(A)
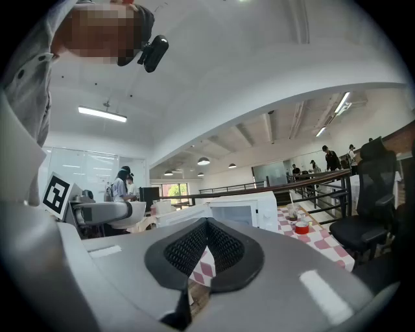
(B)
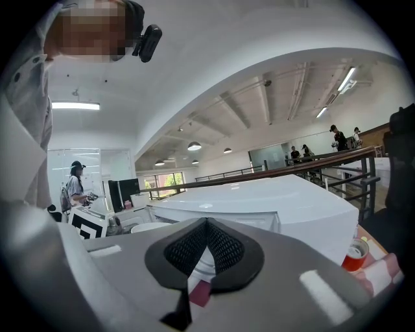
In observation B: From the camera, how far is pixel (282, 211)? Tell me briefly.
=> Close to 10 cm.
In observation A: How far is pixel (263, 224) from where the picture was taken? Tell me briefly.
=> About 43 cm from the camera.
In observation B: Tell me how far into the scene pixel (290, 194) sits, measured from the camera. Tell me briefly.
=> Approximately 13 cm.
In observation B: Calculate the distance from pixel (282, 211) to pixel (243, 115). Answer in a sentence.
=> It comes to 531 cm.
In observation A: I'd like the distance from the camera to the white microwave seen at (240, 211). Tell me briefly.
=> Depth: 77 cm.
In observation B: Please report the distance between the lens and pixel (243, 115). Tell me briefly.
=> 440 cm, roughly.
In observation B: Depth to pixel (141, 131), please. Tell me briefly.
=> 247 cm.
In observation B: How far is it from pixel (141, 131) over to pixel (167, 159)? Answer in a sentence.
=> I'd say 279 cm.
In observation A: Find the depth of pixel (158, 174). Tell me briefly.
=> Close to 524 cm.
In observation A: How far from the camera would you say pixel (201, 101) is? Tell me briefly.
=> Depth: 202 cm.
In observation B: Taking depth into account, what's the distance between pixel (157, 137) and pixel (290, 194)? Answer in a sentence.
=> I get 253 cm.
